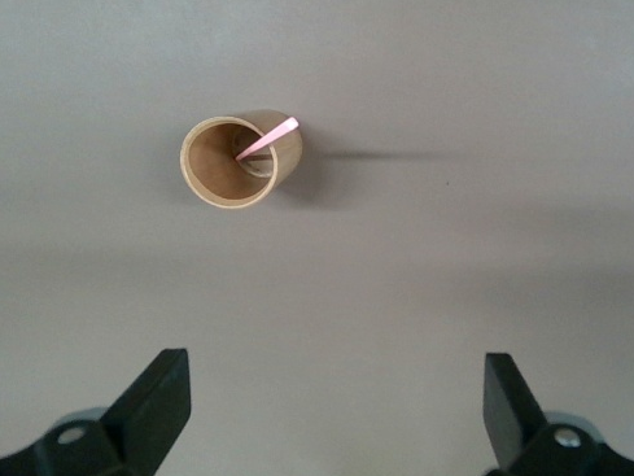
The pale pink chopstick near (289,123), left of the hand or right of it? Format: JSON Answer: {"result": "left"}
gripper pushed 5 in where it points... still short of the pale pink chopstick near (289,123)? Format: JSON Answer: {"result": true}
